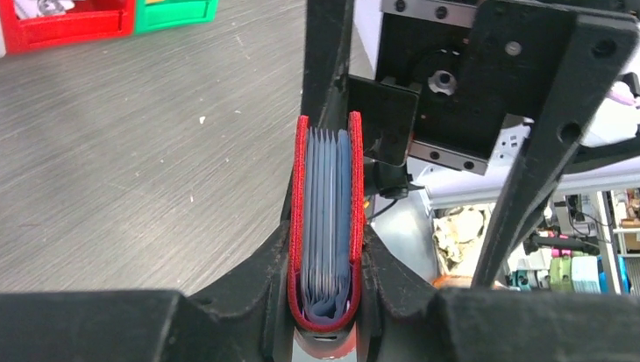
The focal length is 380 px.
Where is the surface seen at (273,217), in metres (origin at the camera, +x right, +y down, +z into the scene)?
(-0.069, 0.056, 0.576)

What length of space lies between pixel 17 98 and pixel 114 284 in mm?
195

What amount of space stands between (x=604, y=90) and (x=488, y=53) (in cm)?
4.8

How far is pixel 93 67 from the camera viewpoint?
1.315ft

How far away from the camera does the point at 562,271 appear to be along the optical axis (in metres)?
4.460

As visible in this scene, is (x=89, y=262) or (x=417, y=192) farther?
(x=417, y=192)

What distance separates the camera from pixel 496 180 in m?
0.930

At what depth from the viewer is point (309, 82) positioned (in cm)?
18.2

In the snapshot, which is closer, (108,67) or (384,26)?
(384,26)

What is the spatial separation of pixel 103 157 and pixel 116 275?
123 mm

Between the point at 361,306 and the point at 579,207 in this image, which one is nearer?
the point at 361,306

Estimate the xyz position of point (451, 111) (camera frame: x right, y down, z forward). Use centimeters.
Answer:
(6.9, -3.6, 19.7)

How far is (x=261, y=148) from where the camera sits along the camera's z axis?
57.6 centimetres

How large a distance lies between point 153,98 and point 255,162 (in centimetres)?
16.6

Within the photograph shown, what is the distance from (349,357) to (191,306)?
0.695 m

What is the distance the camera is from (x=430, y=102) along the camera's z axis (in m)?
0.200

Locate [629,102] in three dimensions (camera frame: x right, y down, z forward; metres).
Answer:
(0.353, -0.089, 0.419)

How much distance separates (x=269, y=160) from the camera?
58.6cm

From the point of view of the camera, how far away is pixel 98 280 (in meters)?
0.376

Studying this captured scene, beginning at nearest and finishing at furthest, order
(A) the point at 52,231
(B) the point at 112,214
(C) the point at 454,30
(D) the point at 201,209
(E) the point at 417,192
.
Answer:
(C) the point at 454,30 < (A) the point at 52,231 < (B) the point at 112,214 < (D) the point at 201,209 < (E) the point at 417,192

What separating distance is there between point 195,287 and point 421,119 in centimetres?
36.0

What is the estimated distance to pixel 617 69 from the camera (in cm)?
13.6

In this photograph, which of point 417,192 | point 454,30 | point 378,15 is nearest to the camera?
point 454,30
